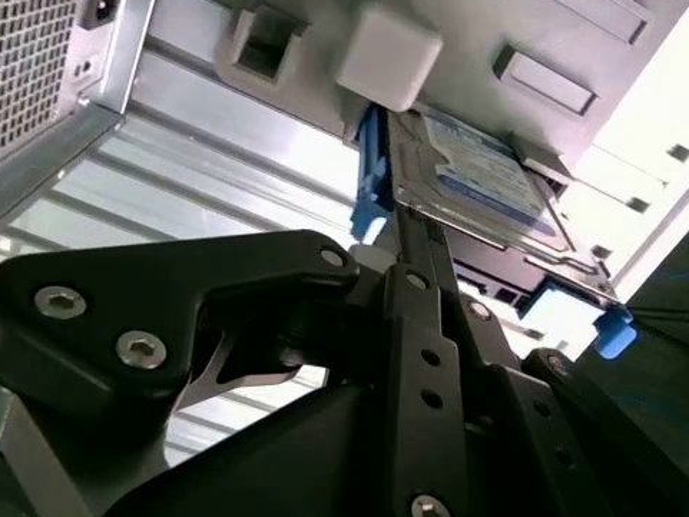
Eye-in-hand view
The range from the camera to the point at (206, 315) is 3.7 inches.
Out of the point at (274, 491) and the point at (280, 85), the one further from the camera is the point at (280, 85).
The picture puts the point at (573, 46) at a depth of 12.0 inches.
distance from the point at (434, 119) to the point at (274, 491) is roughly 10.4 inches
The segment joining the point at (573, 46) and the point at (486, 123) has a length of 2.4 inches.
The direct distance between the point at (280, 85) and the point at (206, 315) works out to 8.6 inches.
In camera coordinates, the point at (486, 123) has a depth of 13.0 inches.
